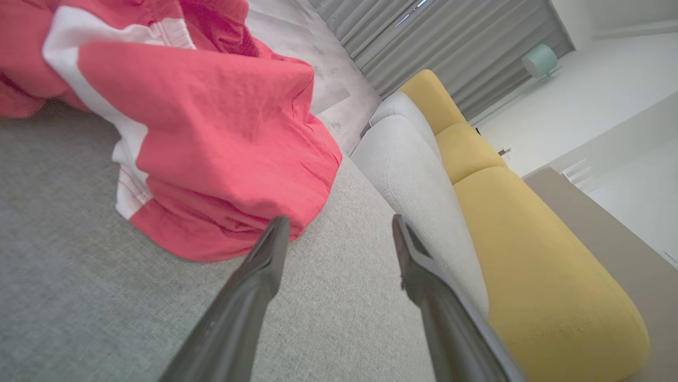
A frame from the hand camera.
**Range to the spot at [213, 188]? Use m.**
Approximately 0.124m.

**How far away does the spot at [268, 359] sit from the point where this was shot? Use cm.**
Looks like 15.3cm.

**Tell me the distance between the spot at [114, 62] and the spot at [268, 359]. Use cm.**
I'd say 16.9cm.

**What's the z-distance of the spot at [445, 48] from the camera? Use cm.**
It's about 311.1cm away.

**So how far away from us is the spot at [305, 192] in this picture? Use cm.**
It's 20.3cm away.

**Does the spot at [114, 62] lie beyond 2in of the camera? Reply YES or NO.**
YES

